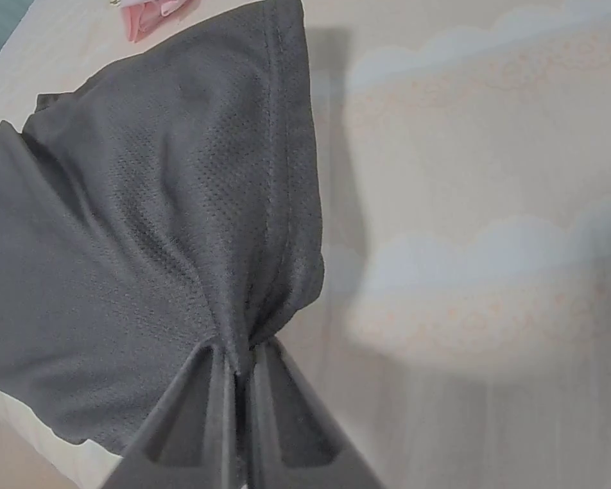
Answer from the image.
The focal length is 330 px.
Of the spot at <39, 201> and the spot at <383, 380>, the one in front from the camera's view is the spot at <383, 380>.
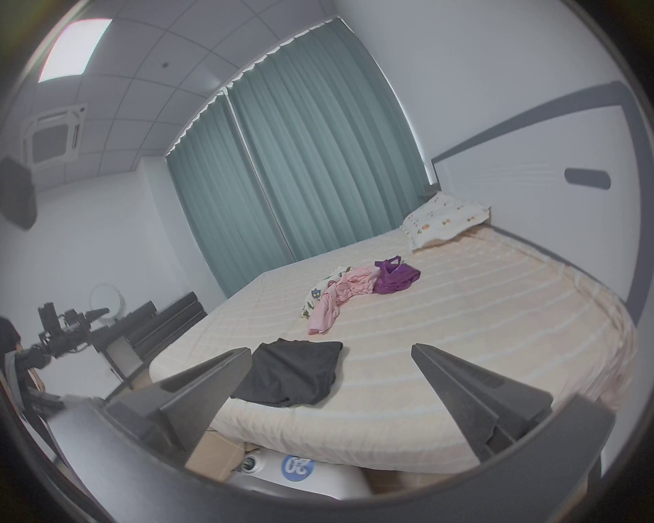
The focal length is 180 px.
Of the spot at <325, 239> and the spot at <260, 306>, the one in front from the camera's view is the spot at <260, 306>.
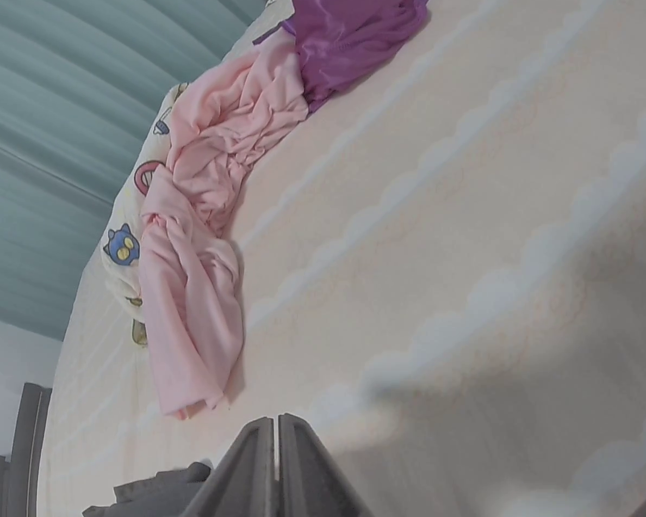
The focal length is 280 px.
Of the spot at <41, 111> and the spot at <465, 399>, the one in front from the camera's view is the spot at <465, 399>.
